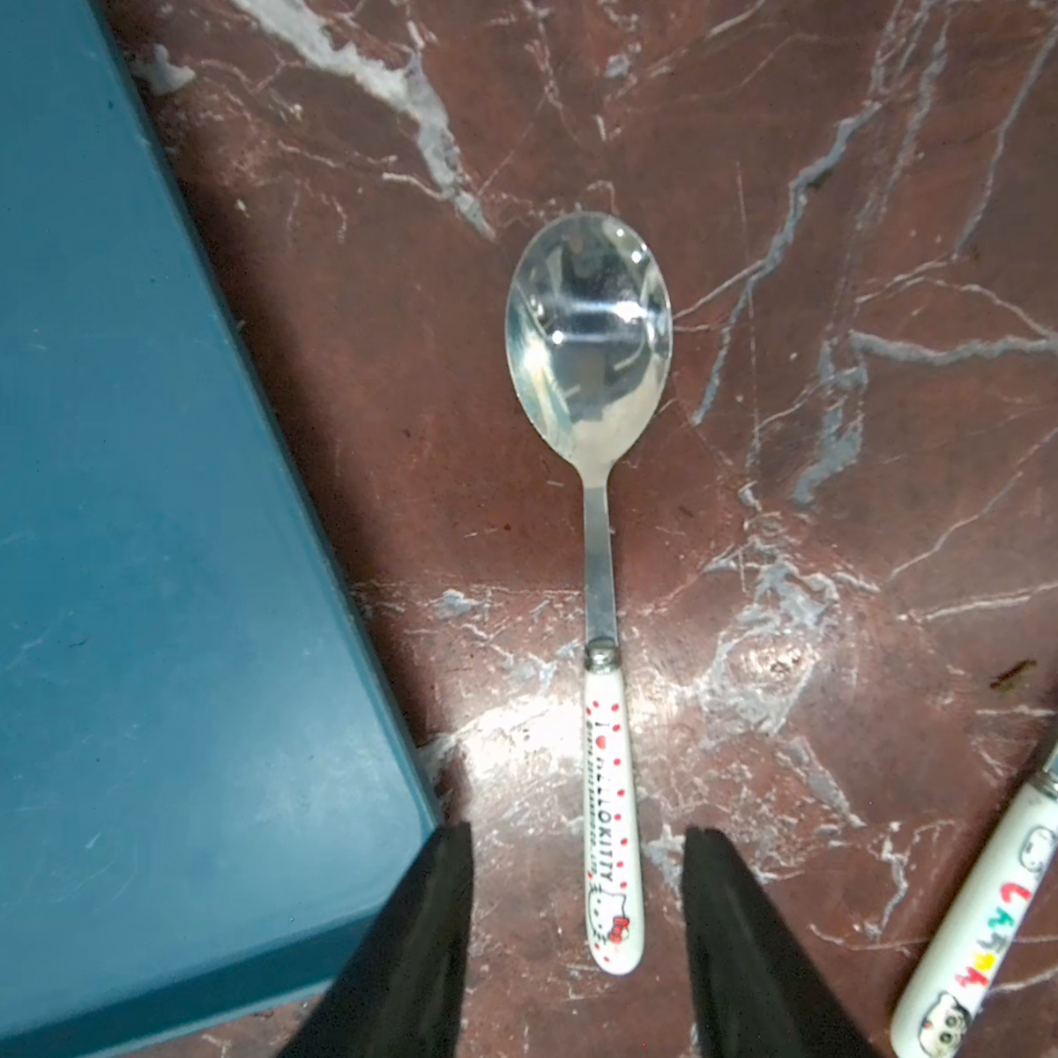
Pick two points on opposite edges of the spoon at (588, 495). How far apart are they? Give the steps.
True span ≈ 17.0 cm
Endpoints: (588, 212), (588, 943)
Span in the image = 943 - 212 = 731 px
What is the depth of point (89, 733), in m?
0.159
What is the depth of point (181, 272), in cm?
13.8
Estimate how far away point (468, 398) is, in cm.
14.5
